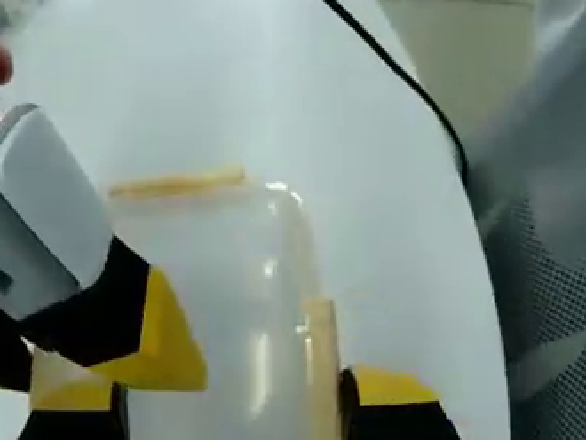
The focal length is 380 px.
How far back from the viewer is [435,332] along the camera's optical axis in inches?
7.66

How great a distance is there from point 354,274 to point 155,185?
14.1 cm

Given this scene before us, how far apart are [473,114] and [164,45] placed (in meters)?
1.33

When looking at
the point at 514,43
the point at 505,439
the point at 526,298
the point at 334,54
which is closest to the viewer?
the point at 505,439

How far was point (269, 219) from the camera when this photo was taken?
23.1 cm

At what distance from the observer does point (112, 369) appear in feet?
0.25

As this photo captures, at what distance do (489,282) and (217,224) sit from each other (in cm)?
17.3

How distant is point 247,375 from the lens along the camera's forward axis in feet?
0.61

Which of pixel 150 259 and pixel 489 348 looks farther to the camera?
pixel 150 259

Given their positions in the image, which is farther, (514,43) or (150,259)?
(514,43)

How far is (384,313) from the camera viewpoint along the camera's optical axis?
0.20 metres

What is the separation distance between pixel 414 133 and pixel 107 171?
8.93 inches

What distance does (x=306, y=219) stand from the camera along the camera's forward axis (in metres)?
0.23

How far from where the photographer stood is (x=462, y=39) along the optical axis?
153.9 cm

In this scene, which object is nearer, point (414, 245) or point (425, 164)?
point (414, 245)

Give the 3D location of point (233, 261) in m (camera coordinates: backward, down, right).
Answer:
(-0.218, 0.025, -0.034)

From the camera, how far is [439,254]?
21.6 cm

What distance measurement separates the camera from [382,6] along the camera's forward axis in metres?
1.66

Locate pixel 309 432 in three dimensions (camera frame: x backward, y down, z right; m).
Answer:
(-0.173, 0.109, 0.013)

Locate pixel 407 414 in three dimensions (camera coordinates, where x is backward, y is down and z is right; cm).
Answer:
(-8.1, 4.7, 3.0)

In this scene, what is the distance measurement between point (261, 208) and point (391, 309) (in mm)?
100

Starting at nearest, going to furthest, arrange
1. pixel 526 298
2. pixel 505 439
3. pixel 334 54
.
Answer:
pixel 505 439 → pixel 526 298 → pixel 334 54

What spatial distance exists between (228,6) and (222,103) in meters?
0.15
